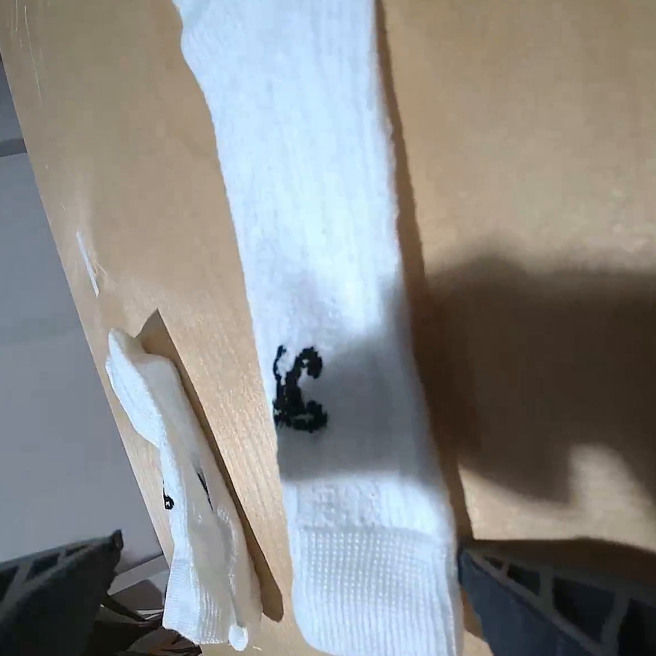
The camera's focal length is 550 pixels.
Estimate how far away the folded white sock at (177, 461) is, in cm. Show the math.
True span ≈ 12.8 cm
Opposite edges: (153, 354), (218, 643)
Span in the image = √((218 − 153)² + (643 − 354)²) = 296 px
Depth = focal length × true span / span in the image = 550 × 12.8 / 296 = 23.8 cm
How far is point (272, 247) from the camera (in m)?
0.14
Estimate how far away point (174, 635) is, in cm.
146.0
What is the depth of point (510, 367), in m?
0.09
